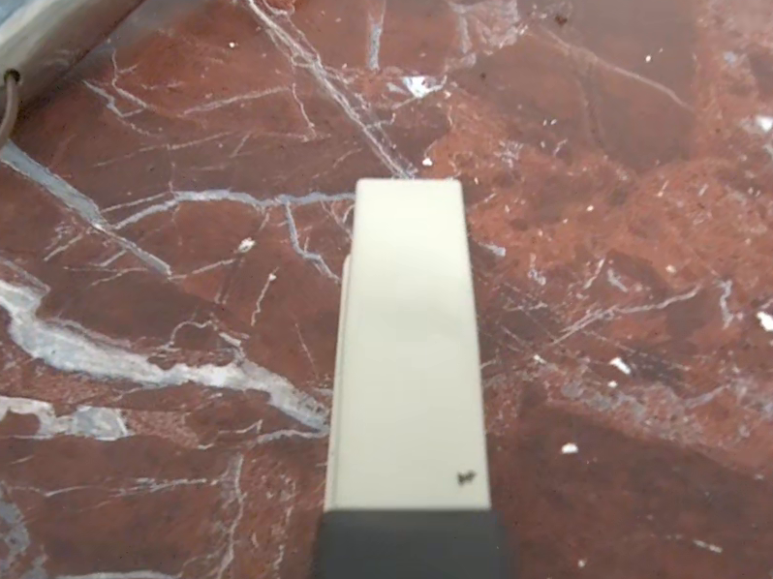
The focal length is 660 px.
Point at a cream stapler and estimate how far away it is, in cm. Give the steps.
Location: (408, 347)
Opposite edges: (336, 345), (478, 344)
Size in pixels = √((478 - 336)² + (345 - 344)²) = 142 px
Real size ≈ 2.4 cm
Distance from the camera = focal length · real size / size in pixels = 660 · 2.4 / 142 = 11.2 cm
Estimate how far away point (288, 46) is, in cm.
22.1
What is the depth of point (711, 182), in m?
0.190
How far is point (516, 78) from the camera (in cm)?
21.3
